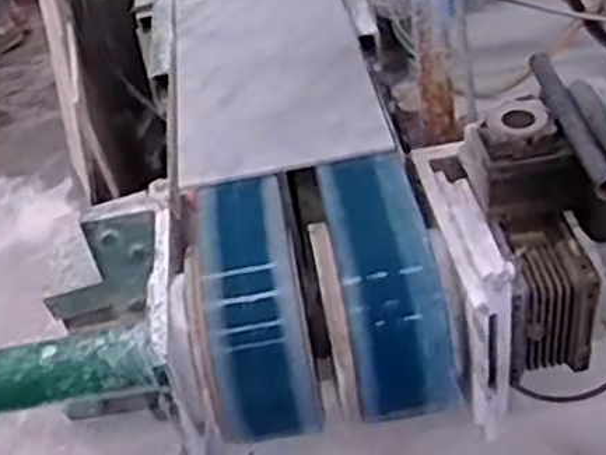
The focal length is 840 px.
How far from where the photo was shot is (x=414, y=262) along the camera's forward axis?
1.024 metres

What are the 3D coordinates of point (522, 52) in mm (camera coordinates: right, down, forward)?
(657, -523, 2554)

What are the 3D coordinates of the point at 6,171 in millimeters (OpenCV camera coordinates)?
(-935, -177, 2608)

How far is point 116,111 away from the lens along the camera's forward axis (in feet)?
7.786

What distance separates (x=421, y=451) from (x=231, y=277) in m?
0.827

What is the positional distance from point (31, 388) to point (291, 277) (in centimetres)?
37.9

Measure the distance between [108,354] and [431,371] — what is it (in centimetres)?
41.3

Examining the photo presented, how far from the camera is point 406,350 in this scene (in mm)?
1010

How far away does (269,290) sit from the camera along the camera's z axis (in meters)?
1.014

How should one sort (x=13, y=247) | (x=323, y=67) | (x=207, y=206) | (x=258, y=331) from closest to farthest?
(x=258, y=331), (x=207, y=206), (x=323, y=67), (x=13, y=247)

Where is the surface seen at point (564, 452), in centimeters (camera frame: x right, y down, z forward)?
(48.4, 41.8, 156.8)

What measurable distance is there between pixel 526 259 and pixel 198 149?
1.589 feet

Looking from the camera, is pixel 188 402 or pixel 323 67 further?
pixel 323 67

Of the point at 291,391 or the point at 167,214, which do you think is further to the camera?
the point at 167,214

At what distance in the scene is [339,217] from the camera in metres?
1.087

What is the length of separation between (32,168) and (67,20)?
69.0 cm

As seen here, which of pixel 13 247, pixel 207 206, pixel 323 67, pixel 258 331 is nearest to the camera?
pixel 258 331

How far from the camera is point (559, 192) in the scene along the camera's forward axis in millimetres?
1047

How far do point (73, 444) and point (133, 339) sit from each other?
795mm

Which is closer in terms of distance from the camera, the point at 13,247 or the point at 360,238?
the point at 360,238

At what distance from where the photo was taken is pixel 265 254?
1040 millimetres

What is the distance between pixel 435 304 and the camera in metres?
1.009

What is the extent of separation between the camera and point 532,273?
1.042 meters
